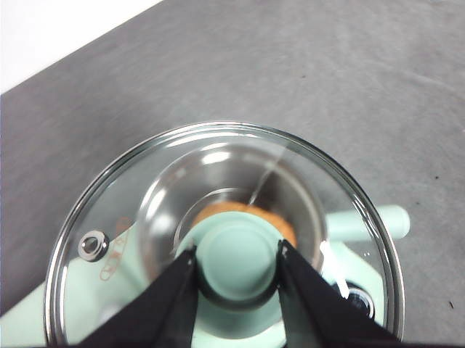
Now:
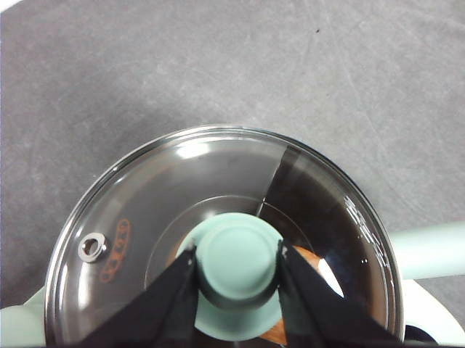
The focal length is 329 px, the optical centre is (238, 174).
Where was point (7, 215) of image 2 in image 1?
[72, 202]
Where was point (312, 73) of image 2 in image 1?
[297, 108]
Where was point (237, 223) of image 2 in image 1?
moved
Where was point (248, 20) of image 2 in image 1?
[251, 67]
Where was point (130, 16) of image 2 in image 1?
[163, 62]
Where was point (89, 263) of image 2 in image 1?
moved
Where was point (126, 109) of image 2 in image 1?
[159, 130]
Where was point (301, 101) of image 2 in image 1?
[289, 128]
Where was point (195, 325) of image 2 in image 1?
moved
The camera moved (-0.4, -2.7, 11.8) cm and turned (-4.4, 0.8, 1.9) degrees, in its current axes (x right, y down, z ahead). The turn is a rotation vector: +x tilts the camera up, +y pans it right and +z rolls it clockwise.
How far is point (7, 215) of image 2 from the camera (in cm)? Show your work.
Same point in image 1: (72, 202)
Lens distortion: small
Corrected for the turn = (72, 202) rotated by (4.4, -0.8, -1.9) degrees = (68, 182)
Shift in x = 68 − 7 = 61 px
Pixels from centre = 68 − 238 = -170 px
Depth = (focal length × move right − pixels from centre × move ahead) ÷ shift = (329 × (-0.4) − (-170) × 11.8) ÷ 61 = (-131.6 − (-2006)) ÷ 61 = 1874.4 ÷ 61 = 30.7 cm
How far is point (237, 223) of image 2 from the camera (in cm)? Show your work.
Same point in image 1: it moved, so can't triangulate
Depth ≈ 11.8 cm
